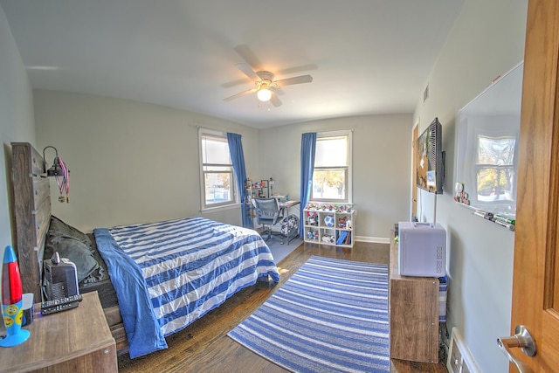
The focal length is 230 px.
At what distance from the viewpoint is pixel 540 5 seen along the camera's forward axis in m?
0.58

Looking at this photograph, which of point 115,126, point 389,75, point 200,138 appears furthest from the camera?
point 200,138

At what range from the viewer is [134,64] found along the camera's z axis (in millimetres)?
2189

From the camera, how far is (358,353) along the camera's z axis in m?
1.73

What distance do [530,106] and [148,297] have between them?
221cm

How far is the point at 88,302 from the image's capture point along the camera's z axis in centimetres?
114

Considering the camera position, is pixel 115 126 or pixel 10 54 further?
pixel 115 126

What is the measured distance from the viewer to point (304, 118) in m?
4.59

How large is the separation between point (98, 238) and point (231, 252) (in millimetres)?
1412

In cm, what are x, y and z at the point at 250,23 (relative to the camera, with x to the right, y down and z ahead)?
(-21, -117, 164)

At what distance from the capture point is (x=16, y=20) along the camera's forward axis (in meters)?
1.54

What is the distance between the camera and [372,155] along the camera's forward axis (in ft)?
14.3

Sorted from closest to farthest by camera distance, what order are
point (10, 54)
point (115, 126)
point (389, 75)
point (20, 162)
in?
1. point (20, 162)
2. point (10, 54)
3. point (389, 75)
4. point (115, 126)

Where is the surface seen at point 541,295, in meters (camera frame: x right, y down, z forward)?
(0.65, 0.27, 0.57)

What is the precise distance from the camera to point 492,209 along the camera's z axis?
1054mm

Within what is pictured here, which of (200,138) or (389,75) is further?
(200,138)

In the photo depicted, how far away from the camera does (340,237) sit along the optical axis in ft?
14.1

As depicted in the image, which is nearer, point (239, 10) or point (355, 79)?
point (239, 10)

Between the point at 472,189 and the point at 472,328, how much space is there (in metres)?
0.78

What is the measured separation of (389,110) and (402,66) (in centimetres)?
176

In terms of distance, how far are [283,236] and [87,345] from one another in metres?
4.09

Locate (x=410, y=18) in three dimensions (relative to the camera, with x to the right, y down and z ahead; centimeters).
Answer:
(92, -118, 162)

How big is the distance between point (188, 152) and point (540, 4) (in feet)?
13.2
